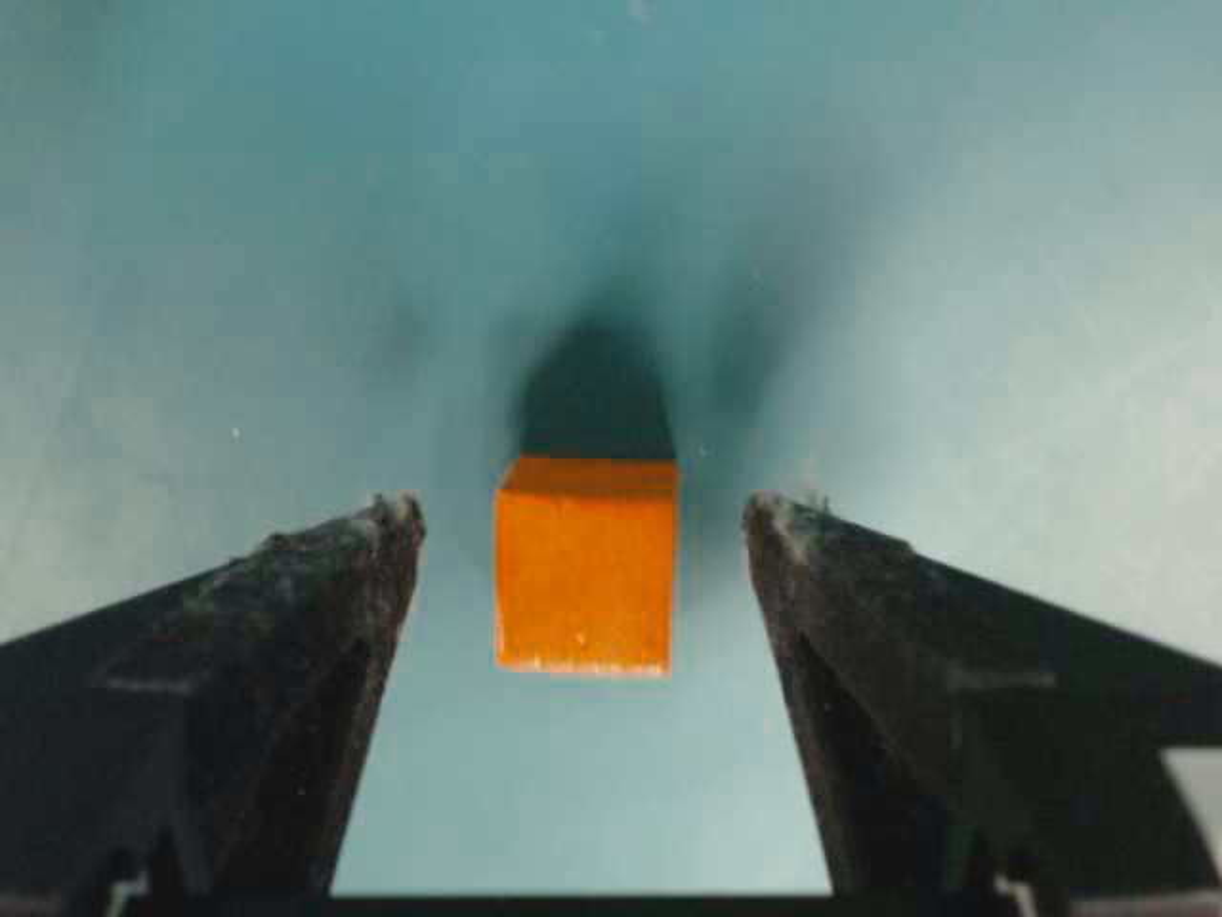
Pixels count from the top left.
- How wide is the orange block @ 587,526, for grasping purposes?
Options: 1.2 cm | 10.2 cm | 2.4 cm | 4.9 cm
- 2.4 cm
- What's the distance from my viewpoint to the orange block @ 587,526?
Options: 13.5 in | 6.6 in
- 6.6 in
